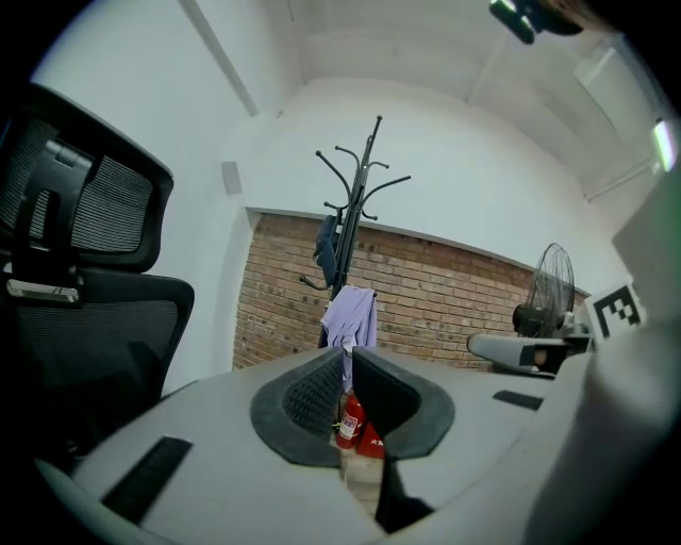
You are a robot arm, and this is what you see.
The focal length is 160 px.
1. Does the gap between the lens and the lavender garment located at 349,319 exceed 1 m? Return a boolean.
false
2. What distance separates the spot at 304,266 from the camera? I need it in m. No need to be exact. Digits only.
1.02
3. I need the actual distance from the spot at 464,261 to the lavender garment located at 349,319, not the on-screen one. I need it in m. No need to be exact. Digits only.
0.95
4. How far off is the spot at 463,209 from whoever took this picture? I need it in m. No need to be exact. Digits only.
0.82
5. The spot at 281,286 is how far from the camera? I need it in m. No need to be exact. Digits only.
1.02
